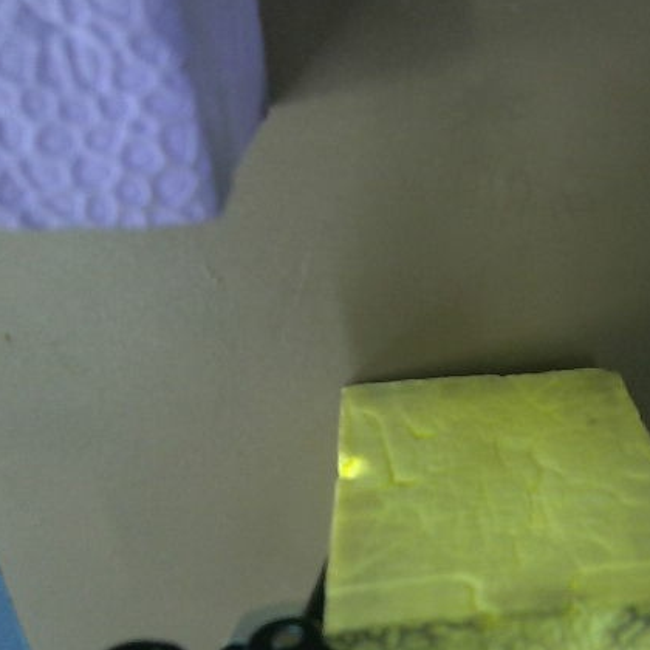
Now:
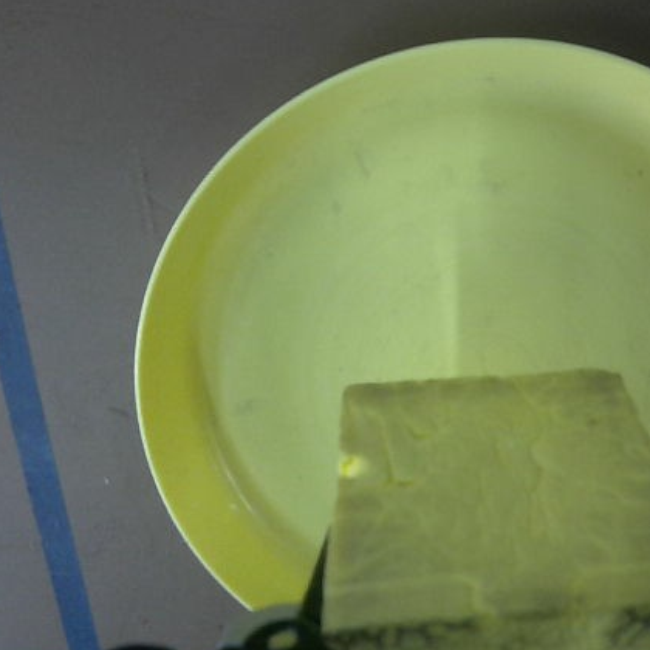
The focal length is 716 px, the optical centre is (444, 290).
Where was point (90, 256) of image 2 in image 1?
out of view
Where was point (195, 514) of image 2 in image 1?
out of view
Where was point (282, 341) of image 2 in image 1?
out of view
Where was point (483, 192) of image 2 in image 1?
out of view
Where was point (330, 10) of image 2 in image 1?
out of view
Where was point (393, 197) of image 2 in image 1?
out of view
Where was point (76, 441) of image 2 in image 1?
out of view
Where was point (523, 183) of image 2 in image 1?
out of view
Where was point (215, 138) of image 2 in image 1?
out of view
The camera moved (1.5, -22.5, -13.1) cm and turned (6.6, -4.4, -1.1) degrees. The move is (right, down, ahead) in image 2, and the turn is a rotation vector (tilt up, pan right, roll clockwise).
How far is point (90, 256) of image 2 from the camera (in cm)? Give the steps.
Match in image 1: out of view, so can't triangulate
Depth by eye ~ 19.6 cm
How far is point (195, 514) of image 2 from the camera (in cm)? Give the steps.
Match in image 1: out of view, so can't triangulate
Depth by eye ~ 20.0 cm
